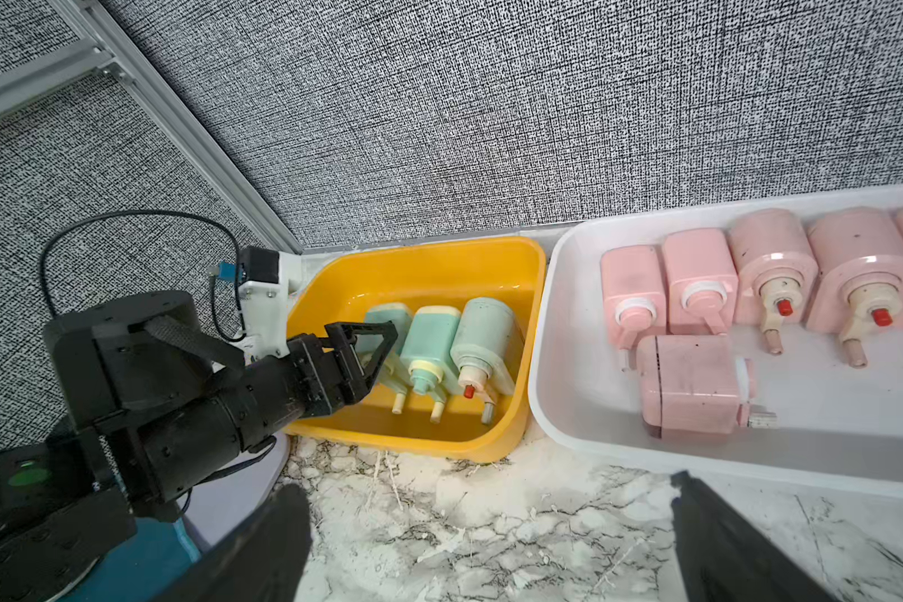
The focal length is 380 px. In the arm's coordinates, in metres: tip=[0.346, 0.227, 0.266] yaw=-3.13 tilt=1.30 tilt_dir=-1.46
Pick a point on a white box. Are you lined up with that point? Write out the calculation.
White box: at (838, 433)
Spot straight below the gripper: below the picture
Gap right in the picture ≈ 0.196 m
Gap up in the picture ≈ 0.109 m
Picture right, in the arm's axes = (cos(yaw), sin(yaw)) = (cos(-3.13), sin(-3.13)) = (-1.000, -0.012)
Picture up, in the arm's axes = (-sin(yaw), cos(yaw)) = (0.012, -1.000)
Move = gap right × picture right + gap up × picture up = 0.196 × (-1.000, -0.012) + 0.109 × (0.012, -1.000) = (-0.195, -0.111) m
Goal = tip + move = (0.346, 0.227) + (-0.195, -0.111) = (0.151, 0.116) m
Length of the move = √((-0.195)² + (-0.111)²) = 0.224 m
Lined up (within 0.02 m)? 0.224 ≥ 0.02, so no
